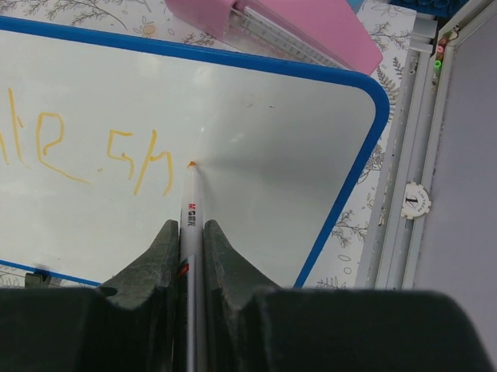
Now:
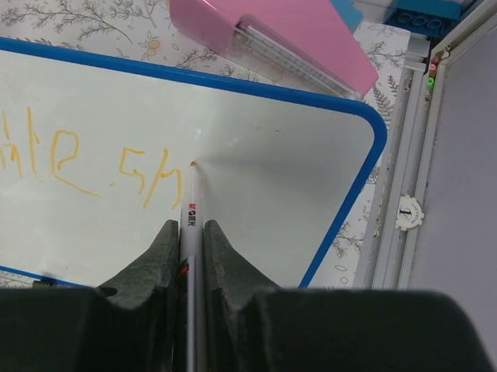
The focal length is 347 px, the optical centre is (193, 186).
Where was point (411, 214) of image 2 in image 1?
[418, 202]
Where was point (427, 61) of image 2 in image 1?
[434, 43]
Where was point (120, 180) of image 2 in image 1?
[108, 165]
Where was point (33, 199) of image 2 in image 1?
[21, 188]
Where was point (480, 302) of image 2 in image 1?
[491, 292]
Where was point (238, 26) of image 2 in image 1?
[235, 7]
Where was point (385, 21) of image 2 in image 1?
[390, 1]
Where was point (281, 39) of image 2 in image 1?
[279, 19]
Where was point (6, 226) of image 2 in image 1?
out of view
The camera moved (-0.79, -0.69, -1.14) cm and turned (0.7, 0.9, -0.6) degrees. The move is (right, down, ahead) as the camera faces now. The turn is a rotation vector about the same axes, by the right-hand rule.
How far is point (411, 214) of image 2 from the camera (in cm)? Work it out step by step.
Match in image 1: (418, 202)
Lens distortion: small
Without the rotation = (418, 202) rotated by (-0.7, -0.9, 0.6) degrees = (410, 208)
Disparity in y = 208 - 214 = -6 px, too small to triangulate
Estimated depth ≈ 37.0 cm
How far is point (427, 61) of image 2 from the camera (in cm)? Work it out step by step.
Match in image 1: (434, 43)
Lens distortion: small
Without the rotation = (434, 43) rotated by (-0.7, -0.9, 0.6) degrees = (426, 52)
Disparity in y = 52 - 61 = -9 px, too small to triangulate
Estimated depth ≈ 38.4 cm
